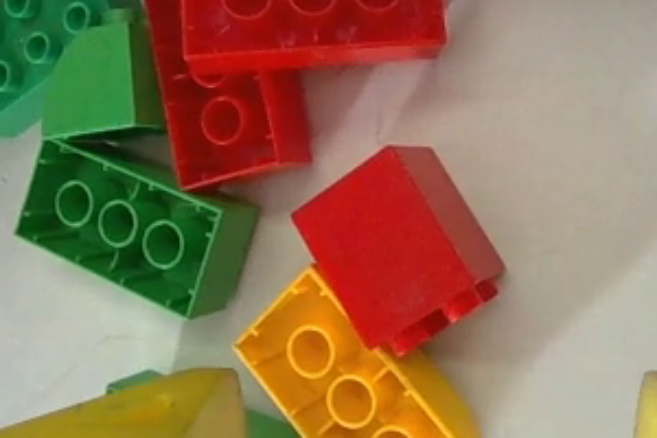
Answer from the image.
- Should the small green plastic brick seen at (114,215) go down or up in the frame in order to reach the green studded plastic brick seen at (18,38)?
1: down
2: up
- 2
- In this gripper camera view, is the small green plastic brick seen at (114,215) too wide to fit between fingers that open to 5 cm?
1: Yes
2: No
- 2
